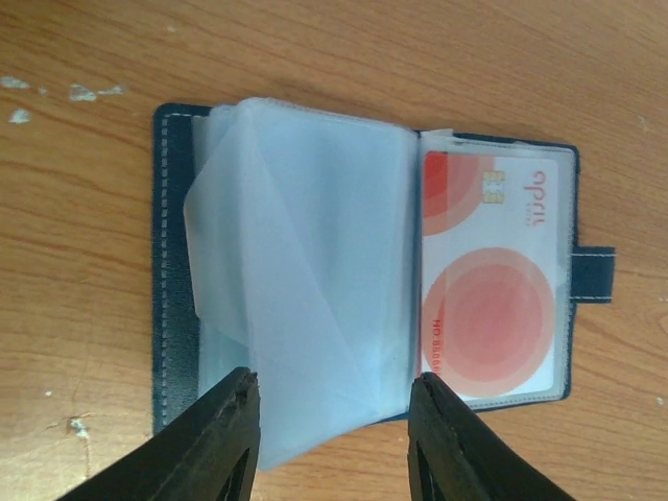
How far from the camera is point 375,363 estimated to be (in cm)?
13.3

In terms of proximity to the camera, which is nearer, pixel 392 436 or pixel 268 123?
pixel 268 123

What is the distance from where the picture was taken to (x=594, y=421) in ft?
0.589

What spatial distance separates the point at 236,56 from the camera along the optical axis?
0.415 feet

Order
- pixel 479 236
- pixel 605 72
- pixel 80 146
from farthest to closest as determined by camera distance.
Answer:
pixel 605 72 → pixel 479 236 → pixel 80 146

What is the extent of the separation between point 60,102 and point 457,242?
5.03 inches

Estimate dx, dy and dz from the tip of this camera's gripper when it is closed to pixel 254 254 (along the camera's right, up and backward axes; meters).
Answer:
(-0.024, 0.031, -0.021)

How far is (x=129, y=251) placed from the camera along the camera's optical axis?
0.120 metres

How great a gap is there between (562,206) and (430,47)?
0.076 meters

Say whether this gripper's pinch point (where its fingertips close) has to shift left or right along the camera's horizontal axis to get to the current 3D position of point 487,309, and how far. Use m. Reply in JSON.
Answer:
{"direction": "right", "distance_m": 0.054}

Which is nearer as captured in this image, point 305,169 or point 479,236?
point 305,169

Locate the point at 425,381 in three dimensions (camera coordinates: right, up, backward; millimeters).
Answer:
(19, -27, -84)

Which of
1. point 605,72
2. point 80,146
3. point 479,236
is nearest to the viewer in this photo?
point 80,146

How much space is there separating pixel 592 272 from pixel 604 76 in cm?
8.4

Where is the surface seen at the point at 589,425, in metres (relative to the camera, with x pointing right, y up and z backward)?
(0.113, -0.078, -0.179)

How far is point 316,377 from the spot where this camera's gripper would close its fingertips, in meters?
0.032

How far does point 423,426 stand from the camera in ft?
0.269

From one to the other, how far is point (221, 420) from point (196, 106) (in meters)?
0.093

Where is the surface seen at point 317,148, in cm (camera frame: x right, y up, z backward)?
(-0.5, 2.9, -12.0)

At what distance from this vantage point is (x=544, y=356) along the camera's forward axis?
156 mm

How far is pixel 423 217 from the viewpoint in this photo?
0.136 metres

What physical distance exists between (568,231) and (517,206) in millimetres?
25

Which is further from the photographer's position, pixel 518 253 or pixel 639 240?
pixel 639 240

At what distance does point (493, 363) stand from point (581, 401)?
6.2 cm

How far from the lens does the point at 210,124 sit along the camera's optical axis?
122mm

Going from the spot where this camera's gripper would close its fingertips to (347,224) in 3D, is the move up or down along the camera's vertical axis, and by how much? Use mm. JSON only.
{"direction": "up", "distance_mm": 40}

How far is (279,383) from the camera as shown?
0.123 meters
